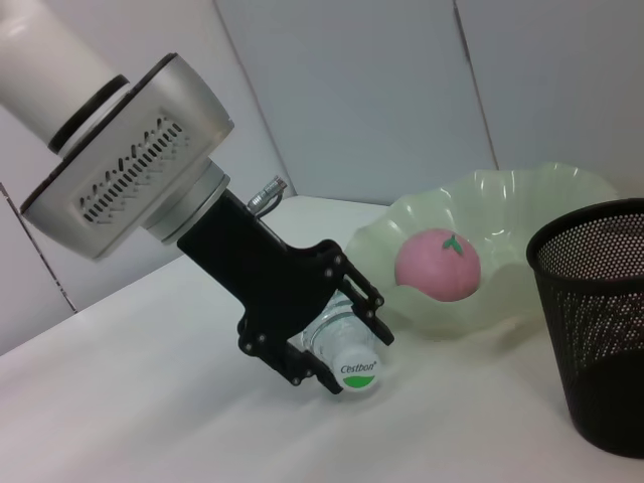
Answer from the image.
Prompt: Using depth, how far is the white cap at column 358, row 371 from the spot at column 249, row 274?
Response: About 0.103m, straight-line.

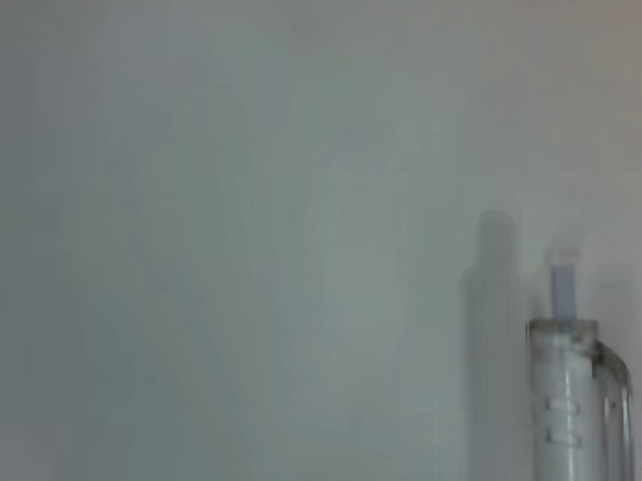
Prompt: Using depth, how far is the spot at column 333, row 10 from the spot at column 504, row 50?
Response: About 0.031m, straight-line.

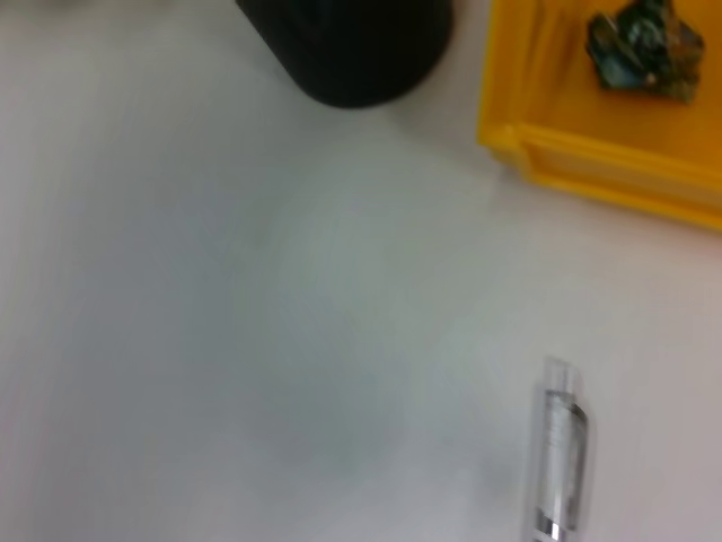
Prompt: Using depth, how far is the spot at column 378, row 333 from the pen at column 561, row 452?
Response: About 0.083m, straight-line.

